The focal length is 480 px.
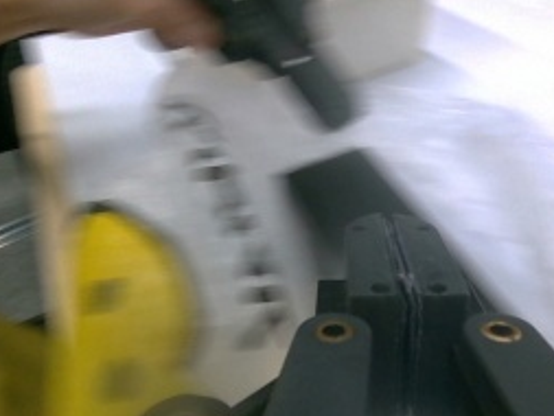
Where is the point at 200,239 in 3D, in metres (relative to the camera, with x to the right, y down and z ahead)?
(-0.044, 0.019, 0.291)

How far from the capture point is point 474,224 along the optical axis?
26.0 cm

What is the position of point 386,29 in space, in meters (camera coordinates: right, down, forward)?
(0.089, -0.144, 0.380)

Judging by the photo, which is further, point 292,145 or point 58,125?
point 58,125

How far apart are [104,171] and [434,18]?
0.34 metres

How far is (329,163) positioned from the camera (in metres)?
0.32

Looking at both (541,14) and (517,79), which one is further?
(541,14)

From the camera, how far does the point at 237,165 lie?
33.7 centimetres

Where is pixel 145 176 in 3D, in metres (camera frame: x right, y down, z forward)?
(-0.089, -0.022, 0.347)

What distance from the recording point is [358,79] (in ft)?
1.29

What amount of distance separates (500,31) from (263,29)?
0.28 metres

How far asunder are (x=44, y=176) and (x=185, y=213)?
0.13 meters

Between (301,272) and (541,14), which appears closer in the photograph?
(301,272)

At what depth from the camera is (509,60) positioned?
1.249ft

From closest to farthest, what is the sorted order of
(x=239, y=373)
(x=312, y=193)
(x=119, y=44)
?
(x=239, y=373)
(x=312, y=193)
(x=119, y=44)

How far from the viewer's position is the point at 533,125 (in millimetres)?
313

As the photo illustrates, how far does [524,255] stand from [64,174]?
0.31 meters

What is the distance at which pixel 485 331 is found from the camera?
0.07m

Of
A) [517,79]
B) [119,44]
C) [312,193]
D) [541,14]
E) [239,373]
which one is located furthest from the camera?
[119,44]

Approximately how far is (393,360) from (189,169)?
11.16 inches

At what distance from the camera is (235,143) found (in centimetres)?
35.6

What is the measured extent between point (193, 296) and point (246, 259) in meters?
0.04

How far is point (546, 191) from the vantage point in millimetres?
267
